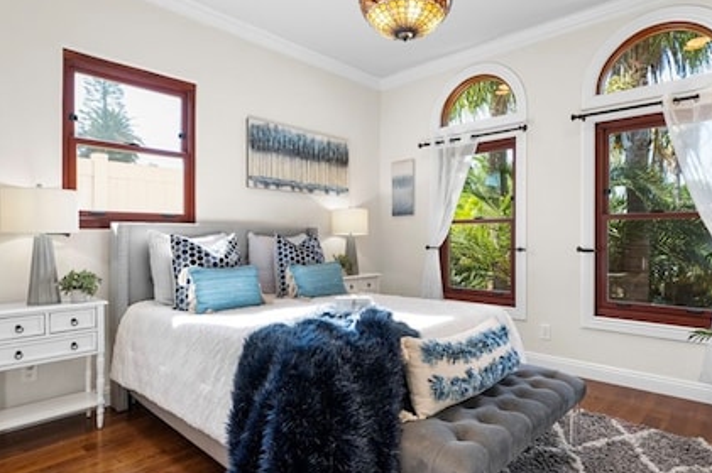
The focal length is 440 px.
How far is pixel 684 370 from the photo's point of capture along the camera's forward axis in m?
3.02

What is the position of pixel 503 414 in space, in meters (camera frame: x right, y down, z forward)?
(0.60, 0.72, 1.73)

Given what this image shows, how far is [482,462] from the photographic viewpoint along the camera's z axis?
145cm

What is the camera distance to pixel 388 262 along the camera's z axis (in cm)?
500

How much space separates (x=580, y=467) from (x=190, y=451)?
204cm

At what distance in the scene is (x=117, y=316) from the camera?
304cm

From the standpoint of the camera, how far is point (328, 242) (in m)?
4.60

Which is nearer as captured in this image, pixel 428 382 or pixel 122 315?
pixel 428 382

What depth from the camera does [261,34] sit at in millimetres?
3951

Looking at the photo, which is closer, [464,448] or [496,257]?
[464,448]

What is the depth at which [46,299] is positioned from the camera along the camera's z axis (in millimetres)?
2577

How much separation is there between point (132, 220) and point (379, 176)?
269 centimetres

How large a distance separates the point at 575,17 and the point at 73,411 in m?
4.54

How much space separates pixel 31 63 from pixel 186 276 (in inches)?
64.2

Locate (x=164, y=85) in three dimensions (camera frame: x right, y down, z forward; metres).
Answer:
(-1.45, -1.16, 3.42)

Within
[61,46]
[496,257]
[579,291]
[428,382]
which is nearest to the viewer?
[428,382]

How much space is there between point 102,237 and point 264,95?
1.85m

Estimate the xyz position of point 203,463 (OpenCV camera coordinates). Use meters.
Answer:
(-0.78, 1.18, 2.30)

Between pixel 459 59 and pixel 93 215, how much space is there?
138 inches

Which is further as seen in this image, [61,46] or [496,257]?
[496,257]

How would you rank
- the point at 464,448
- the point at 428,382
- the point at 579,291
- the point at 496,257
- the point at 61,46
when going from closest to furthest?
the point at 464,448 → the point at 428,382 → the point at 61,46 → the point at 579,291 → the point at 496,257

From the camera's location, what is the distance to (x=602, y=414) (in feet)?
8.97

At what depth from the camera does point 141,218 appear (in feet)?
10.9
